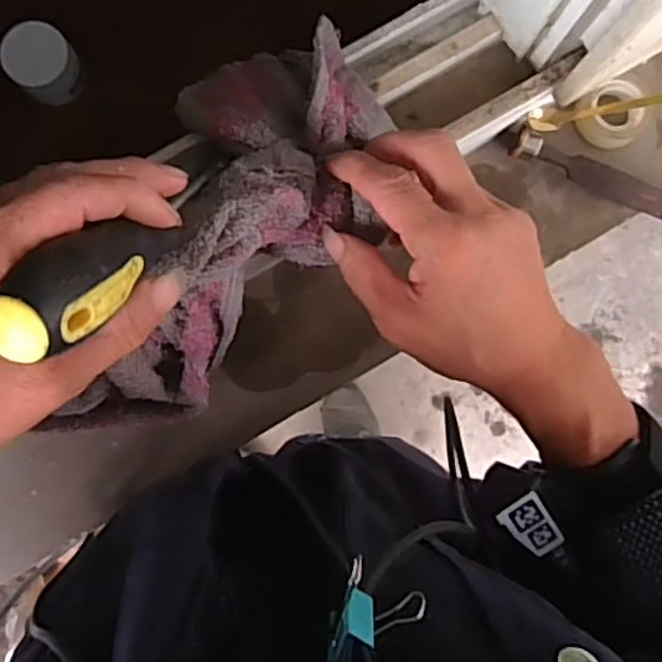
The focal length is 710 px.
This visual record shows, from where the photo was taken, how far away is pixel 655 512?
13.35 inches

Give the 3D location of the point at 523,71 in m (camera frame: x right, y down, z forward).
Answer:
(0.114, -0.153, 0.414)

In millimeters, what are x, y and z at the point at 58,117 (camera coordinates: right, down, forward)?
(-284, -223, 742)

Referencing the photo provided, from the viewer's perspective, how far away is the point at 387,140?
0.359m

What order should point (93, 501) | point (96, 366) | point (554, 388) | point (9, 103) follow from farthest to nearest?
point (9, 103) > point (93, 501) > point (554, 388) > point (96, 366)

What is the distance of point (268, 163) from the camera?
1.168 ft

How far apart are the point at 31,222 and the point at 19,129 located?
541mm

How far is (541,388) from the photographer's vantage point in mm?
341

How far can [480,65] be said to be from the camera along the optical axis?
1.375 ft

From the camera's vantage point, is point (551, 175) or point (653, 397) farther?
point (653, 397)

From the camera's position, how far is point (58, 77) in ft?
2.395

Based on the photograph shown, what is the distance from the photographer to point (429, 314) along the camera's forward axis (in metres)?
0.338

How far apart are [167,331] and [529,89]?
24.0 cm

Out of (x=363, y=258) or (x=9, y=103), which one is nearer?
(x=363, y=258)

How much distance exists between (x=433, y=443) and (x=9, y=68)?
2.994ft

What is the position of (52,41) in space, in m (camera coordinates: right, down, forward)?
(-0.280, -0.291, 0.715)

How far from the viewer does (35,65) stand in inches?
28.26

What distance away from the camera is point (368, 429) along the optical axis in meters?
1.314

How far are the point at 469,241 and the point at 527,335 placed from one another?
2.26 inches

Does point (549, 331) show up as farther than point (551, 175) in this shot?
No

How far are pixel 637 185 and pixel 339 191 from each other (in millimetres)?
197

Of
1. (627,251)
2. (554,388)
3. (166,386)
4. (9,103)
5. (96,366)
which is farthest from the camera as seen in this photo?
(627,251)

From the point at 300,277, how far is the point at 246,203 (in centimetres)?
11.5
